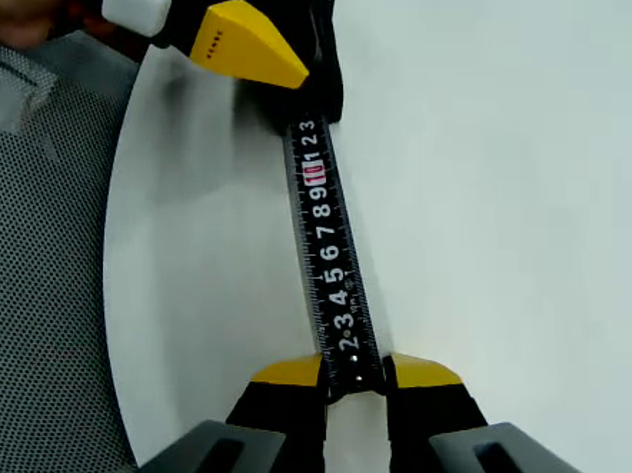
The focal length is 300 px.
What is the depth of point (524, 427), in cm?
10.5
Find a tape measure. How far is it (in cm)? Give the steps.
Position in the image: (335, 293)
Endpoints: (302, 263), (355, 251)
Size in pixels = sqrt((355 - 302)**2 + (263 - 251)**2) = 54 px
Actual size ~ 2.3 cm
Depth = focal length * actual size / size in pixels = 300 * 2.3 / 54 = 12.8 cm
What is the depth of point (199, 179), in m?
0.164
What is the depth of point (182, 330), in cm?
13.5
